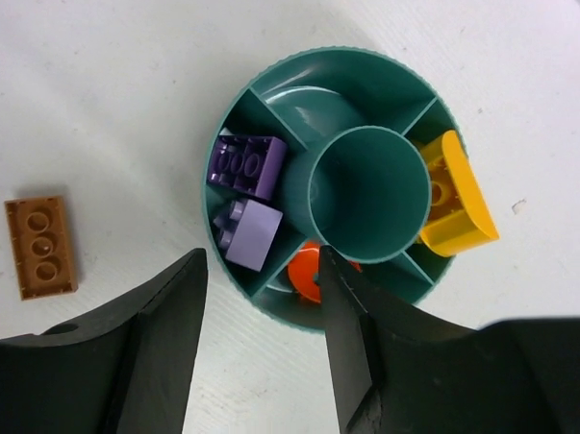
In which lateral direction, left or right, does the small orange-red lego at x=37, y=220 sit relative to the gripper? left
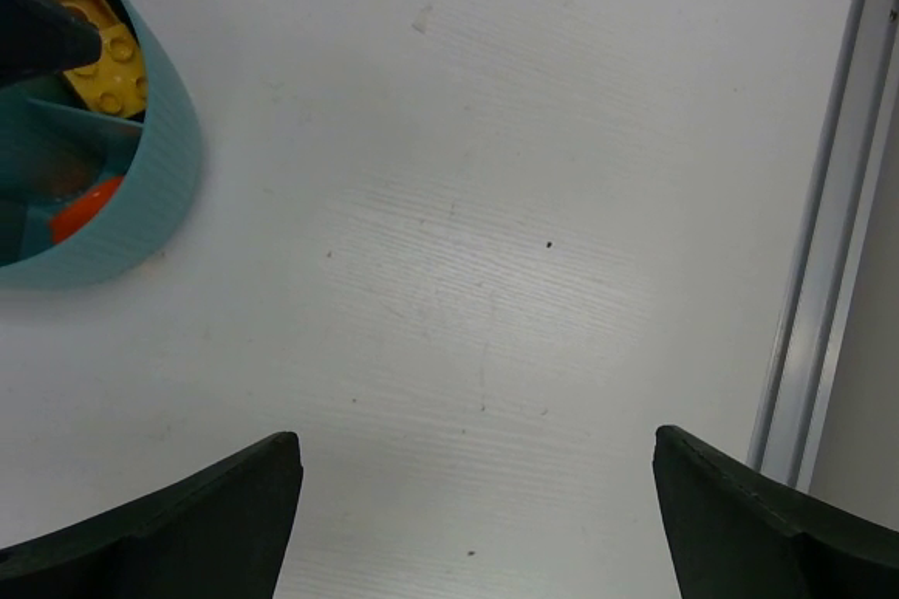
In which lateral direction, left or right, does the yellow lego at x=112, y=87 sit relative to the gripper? left
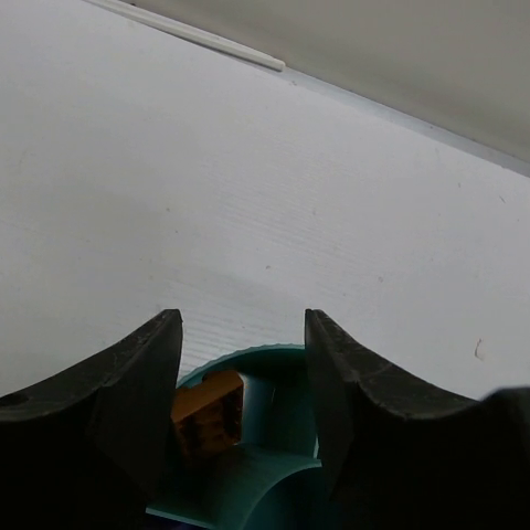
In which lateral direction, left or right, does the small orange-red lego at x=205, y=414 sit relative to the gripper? left
